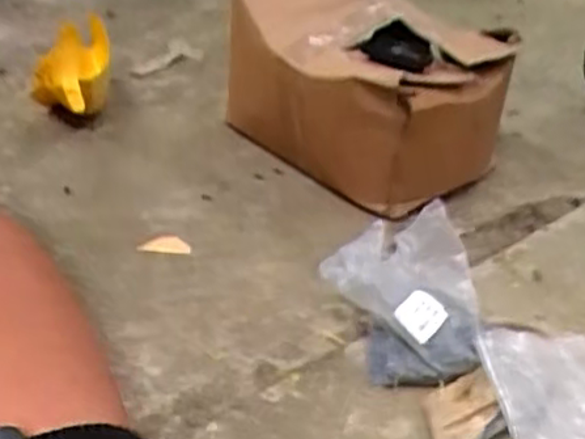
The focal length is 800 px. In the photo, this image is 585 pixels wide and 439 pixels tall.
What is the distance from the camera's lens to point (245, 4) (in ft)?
5.281

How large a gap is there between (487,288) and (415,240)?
0.142m

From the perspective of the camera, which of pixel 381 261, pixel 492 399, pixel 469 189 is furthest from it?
pixel 469 189

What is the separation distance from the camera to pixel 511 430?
86.3 centimetres

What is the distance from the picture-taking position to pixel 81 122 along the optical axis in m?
1.468

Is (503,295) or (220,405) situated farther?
(503,295)

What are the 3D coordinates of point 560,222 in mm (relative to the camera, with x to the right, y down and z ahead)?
(409, 4, 1221)

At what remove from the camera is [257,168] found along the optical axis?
1.395 meters

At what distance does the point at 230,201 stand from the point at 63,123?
0.431m

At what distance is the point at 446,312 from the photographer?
95.4 cm

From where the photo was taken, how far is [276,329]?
1.017 m

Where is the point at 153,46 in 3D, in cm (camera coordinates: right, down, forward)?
(-32.7, -40.8, 189.5)

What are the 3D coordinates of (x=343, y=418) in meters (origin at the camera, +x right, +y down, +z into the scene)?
(0.057, 0.222, 0.896)

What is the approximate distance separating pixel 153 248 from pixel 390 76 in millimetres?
422

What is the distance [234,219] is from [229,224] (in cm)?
1.4

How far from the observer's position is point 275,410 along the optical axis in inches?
35.53

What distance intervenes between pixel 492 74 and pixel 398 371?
21.18 inches

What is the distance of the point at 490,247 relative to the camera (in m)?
1.181

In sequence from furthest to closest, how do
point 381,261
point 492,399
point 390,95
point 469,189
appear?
point 469,189 → point 390,95 → point 381,261 → point 492,399

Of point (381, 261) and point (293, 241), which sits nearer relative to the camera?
point (381, 261)

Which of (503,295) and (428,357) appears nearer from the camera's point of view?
(428,357)

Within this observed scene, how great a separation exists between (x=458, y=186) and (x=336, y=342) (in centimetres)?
44.9

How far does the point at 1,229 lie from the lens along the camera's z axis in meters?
0.275
